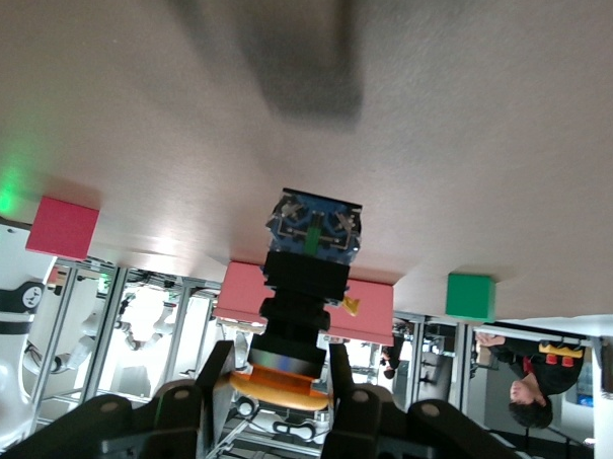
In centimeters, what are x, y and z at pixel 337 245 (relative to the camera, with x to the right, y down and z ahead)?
(1.2, 0.6, 14.8)

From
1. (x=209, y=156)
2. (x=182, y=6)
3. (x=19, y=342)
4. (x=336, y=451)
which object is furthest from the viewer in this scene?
(x=19, y=342)

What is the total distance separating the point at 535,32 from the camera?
10.2 cm

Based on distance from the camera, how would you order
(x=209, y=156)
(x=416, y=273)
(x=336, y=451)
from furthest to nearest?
(x=416, y=273) → (x=209, y=156) → (x=336, y=451)

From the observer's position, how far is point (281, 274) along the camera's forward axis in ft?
0.48

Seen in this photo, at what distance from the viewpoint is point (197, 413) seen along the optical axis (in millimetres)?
106

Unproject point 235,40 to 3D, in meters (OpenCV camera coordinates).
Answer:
(-0.023, -0.060, 0.125)

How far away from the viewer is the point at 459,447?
3.68 inches

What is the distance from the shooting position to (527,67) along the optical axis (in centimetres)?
11.5

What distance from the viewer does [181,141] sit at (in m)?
0.21

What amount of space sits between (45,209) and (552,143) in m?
0.47

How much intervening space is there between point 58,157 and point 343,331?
0.51 metres

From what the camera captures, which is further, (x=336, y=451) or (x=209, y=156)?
(x=209, y=156)

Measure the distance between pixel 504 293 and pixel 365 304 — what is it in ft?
0.72

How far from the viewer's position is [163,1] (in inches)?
4.43

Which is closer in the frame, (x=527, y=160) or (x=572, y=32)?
(x=572, y=32)

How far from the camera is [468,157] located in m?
0.18

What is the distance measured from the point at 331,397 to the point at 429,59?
114 mm

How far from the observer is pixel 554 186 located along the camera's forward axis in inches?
7.58

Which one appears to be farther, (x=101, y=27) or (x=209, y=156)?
(x=209, y=156)

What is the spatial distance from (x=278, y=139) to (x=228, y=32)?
7.2 centimetres

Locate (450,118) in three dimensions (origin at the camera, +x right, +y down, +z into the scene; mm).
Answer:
(55, -42, 149)

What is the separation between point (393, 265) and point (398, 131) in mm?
352
